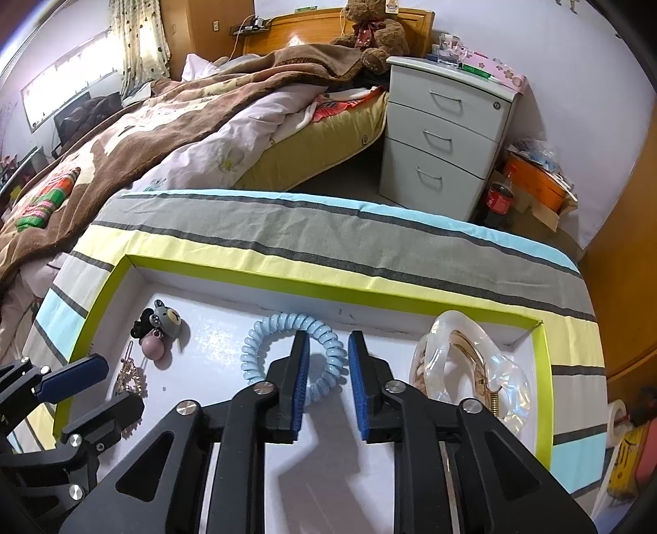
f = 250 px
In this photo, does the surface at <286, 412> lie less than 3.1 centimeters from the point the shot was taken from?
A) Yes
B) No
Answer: B)
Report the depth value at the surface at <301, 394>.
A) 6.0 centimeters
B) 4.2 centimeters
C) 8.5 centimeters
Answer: C)
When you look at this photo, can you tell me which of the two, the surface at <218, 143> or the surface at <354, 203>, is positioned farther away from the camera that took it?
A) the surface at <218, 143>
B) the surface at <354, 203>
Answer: A)
